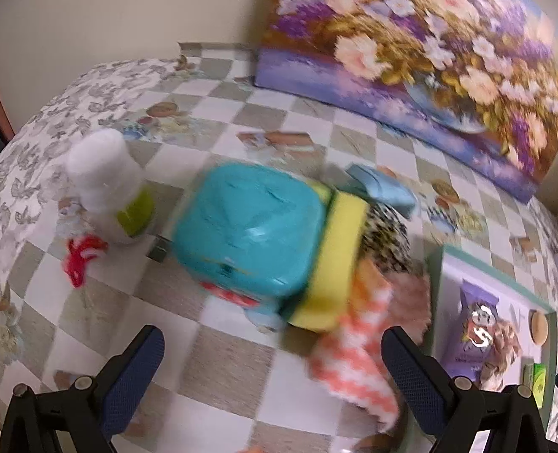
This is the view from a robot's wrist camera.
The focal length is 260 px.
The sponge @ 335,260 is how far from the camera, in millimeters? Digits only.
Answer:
159
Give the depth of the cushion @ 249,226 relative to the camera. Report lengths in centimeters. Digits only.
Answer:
14.3
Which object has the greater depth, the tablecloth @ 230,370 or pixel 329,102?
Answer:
pixel 329,102
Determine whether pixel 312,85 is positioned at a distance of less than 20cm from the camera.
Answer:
No.
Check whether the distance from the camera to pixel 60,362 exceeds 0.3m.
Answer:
No.
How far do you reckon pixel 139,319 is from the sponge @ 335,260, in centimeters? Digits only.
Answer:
16.4
